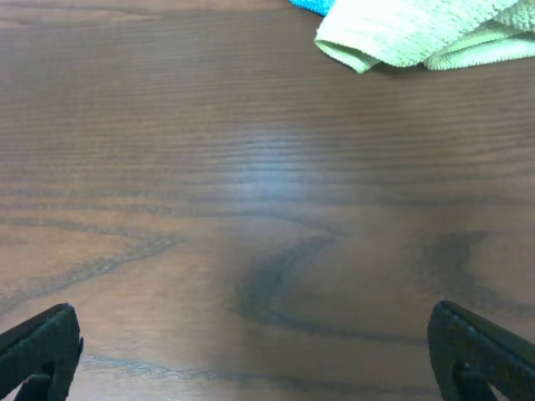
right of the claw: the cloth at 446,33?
yep
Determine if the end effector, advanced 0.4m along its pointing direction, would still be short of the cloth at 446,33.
nope
